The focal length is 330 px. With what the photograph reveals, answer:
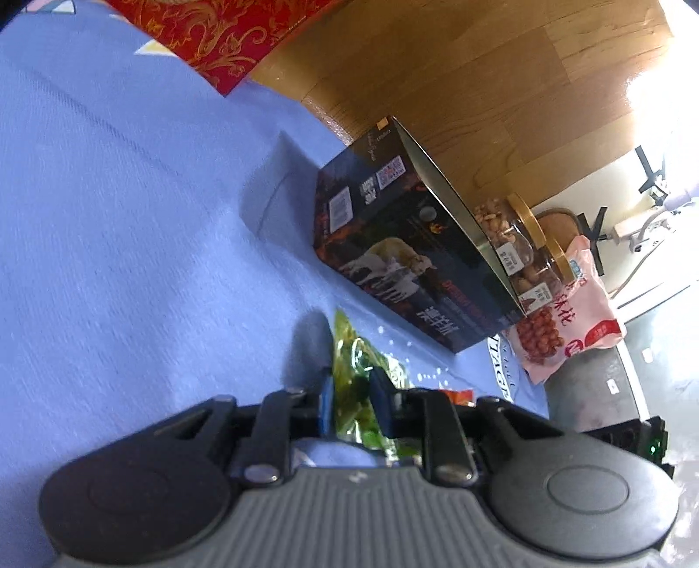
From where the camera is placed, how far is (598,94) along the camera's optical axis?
0.276m

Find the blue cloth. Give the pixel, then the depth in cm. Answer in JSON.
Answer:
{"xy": [131, 219], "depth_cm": 10.7}

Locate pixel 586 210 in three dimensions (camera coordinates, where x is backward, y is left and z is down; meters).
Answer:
(-0.448, -0.397, -0.156)

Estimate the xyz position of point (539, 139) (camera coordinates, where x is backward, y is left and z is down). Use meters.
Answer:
(-0.351, -0.245, -0.217)

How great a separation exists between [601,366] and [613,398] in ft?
0.279

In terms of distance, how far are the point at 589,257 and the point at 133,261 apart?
611mm

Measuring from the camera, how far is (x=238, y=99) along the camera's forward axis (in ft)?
0.686

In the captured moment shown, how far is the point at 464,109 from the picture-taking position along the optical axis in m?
0.332

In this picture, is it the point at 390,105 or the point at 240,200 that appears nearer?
the point at 240,200

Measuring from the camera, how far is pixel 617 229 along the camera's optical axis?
449mm

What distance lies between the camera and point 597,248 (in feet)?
1.675

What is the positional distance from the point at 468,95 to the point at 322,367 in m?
0.352

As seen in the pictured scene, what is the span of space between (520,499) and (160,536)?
0.212 feet

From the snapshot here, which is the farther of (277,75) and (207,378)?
(277,75)

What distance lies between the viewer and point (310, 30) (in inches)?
9.97

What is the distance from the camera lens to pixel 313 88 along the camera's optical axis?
0.309 metres

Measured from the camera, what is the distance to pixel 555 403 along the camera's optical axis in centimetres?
64.4

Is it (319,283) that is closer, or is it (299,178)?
(319,283)
